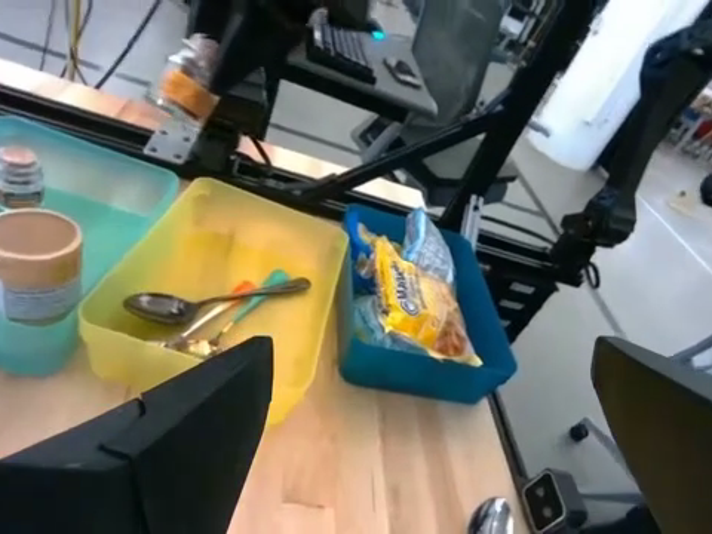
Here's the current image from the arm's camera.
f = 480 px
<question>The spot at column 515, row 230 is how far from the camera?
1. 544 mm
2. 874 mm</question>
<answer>2</answer>
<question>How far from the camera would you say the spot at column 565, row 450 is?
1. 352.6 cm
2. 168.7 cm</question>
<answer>2</answer>
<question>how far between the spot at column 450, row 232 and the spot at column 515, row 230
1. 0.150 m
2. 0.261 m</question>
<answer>2</answer>
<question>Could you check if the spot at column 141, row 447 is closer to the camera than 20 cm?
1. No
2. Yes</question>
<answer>2</answer>
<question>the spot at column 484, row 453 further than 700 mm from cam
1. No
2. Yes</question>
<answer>1</answer>
